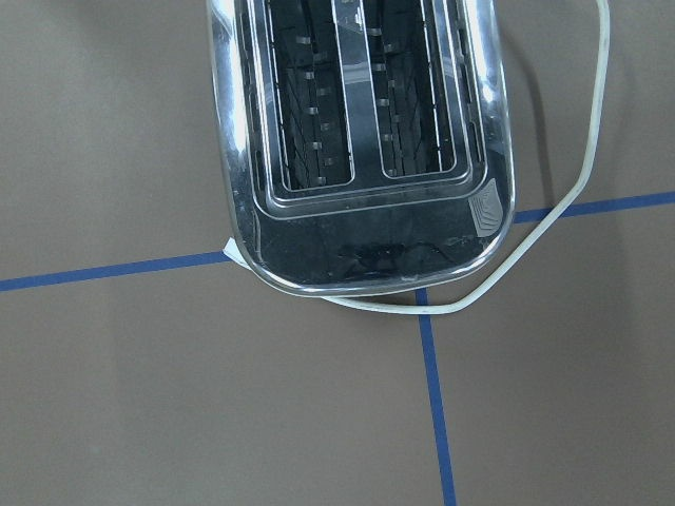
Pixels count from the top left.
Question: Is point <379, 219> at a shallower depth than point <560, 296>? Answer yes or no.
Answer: Yes.

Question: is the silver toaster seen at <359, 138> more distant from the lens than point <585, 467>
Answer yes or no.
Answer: No.

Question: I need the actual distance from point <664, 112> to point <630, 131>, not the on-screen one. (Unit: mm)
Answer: 35 mm.

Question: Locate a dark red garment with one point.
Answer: I can't spot any dark red garment.

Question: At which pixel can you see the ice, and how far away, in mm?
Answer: I can't tell, because I don't see any ice.

